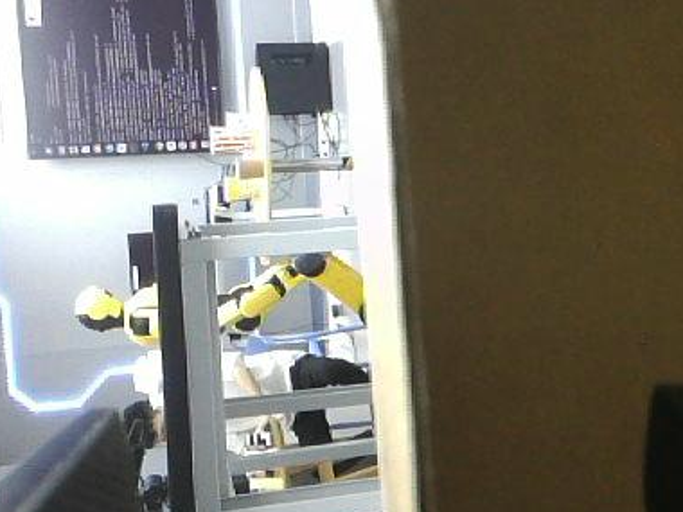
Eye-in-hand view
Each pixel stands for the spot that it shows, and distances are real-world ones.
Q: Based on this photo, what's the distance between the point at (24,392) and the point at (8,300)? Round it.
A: 0.5m
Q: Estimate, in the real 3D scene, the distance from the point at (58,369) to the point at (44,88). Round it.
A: 1.5m
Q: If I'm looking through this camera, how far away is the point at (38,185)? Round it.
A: 4.8m
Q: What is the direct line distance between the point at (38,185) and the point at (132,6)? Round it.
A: 1.1m
